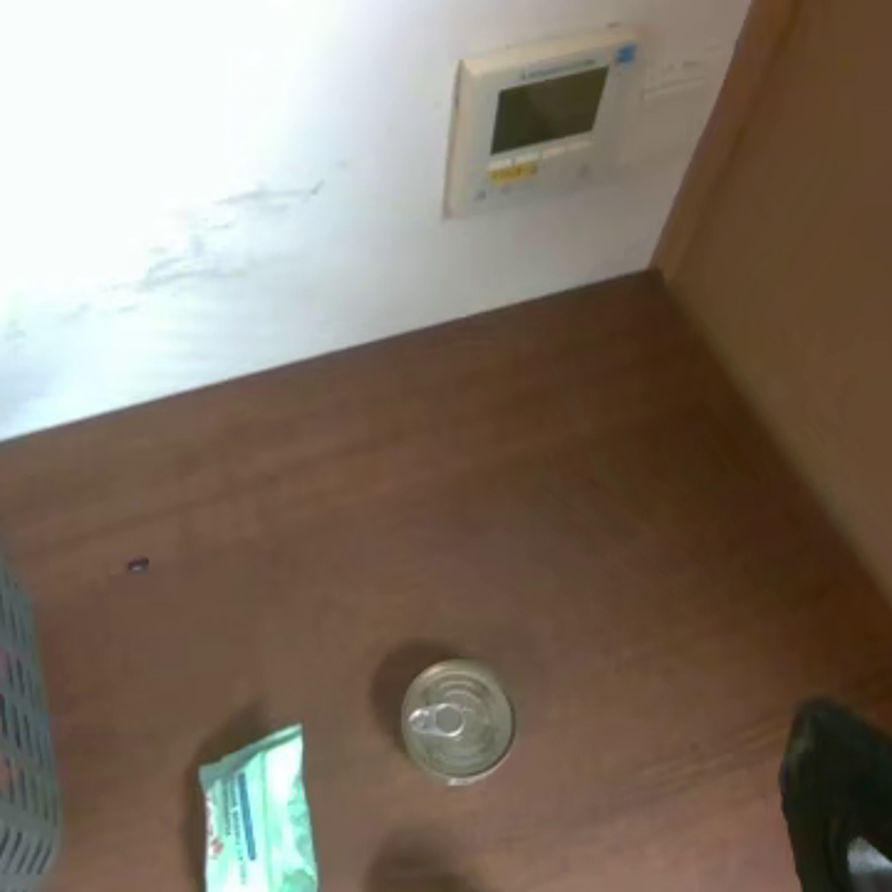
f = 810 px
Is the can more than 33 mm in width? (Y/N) Y
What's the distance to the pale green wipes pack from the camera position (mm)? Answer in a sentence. It's about 485 mm away.
